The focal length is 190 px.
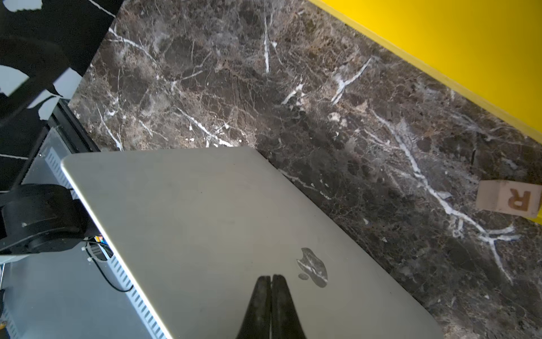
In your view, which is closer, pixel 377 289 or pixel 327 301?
pixel 327 301

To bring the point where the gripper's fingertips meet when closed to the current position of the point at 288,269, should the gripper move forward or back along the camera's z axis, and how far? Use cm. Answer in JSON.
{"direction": "forward", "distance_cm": 4.0}

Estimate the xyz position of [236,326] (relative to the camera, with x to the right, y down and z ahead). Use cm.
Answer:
(-1.4, 6.6, 8.8)

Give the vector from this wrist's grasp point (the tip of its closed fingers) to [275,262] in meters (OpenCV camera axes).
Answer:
(0.005, 0.007, 0.039)

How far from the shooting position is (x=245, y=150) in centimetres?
27.1

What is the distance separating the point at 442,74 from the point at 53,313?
2.678 feet

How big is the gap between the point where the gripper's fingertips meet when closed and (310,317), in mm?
42

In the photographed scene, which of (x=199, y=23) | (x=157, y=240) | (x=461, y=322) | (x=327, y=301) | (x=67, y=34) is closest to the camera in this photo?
(x=157, y=240)

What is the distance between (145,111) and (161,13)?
178 millimetres

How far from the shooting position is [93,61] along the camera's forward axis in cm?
42.2

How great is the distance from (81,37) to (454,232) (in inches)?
29.02

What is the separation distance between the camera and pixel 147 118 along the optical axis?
36.6cm

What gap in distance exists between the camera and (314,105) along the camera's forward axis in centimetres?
27.2

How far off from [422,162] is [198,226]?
0.261 metres

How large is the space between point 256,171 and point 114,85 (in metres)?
0.389

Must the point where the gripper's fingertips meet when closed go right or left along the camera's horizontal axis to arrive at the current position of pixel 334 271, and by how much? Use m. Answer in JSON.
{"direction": "right", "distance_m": 0.058}

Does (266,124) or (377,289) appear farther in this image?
(266,124)

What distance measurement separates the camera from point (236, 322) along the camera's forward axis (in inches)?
3.50

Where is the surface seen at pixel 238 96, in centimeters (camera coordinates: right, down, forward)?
(-4.9, -11.8, 30.9)

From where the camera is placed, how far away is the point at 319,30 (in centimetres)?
27.4

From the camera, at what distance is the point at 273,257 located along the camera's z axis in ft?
0.446

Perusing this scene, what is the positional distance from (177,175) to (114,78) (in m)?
0.401

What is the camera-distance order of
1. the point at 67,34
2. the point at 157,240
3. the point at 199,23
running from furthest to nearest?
the point at 67,34 > the point at 199,23 > the point at 157,240

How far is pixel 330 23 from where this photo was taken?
0.270m

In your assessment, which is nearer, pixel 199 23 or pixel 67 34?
pixel 199 23

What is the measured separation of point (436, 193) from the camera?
22.6 cm

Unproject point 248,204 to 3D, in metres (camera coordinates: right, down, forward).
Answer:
(-0.018, 0.025, 0.171)
